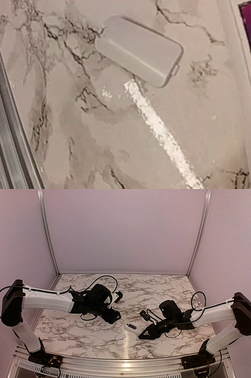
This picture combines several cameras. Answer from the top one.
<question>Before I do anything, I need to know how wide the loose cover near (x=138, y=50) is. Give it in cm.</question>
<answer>2.9 centimetres</answer>
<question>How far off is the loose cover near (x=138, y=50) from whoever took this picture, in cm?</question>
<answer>17.0 centimetres</answer>
